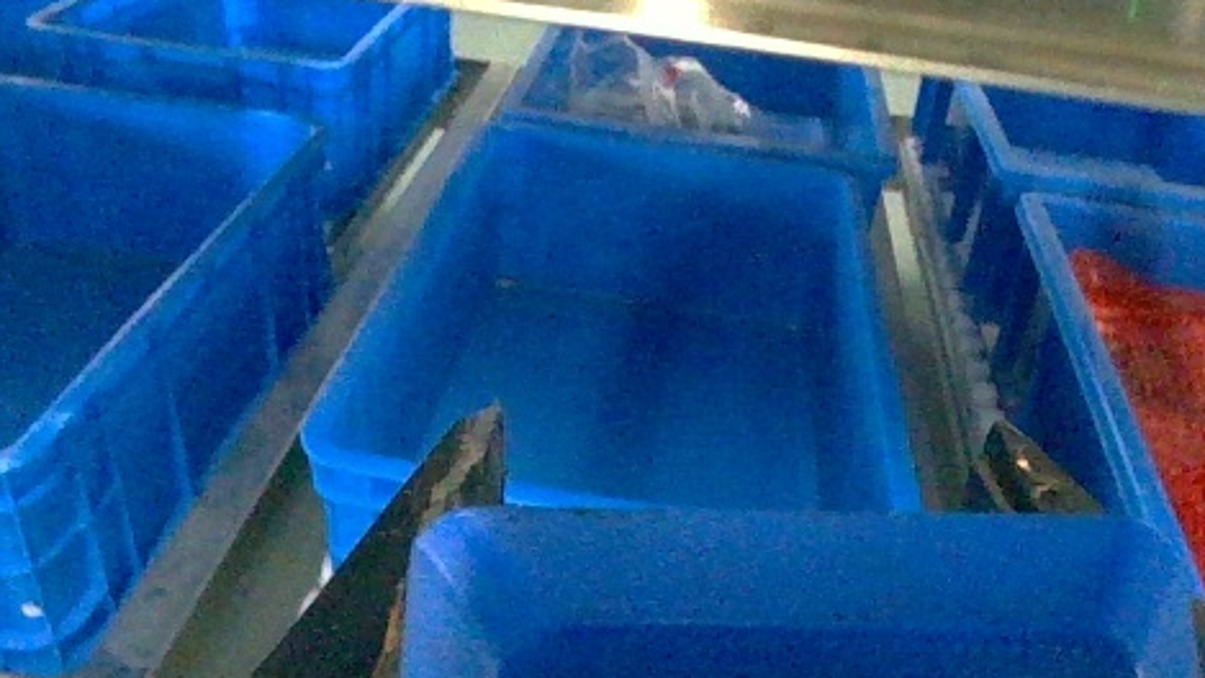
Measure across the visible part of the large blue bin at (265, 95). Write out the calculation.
True span: about 39.5 cm
Edges: (46, 64), (425, 118)
Span in the image = sqrt((425 - 46)^2 + (118 - 64)^2) = 383 px
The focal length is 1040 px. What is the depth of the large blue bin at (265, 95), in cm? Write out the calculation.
Depth = focal length * true span / span in the image = 1040 * 39.5 / 383 = 107.3 cm
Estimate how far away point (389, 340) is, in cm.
62.8
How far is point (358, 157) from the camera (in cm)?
104.5
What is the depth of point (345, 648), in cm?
6.7
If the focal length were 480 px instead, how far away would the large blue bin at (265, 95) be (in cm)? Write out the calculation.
Depth = focal length * true span / span in the image = 480 * 39.5 / 383 = 49.5 cm
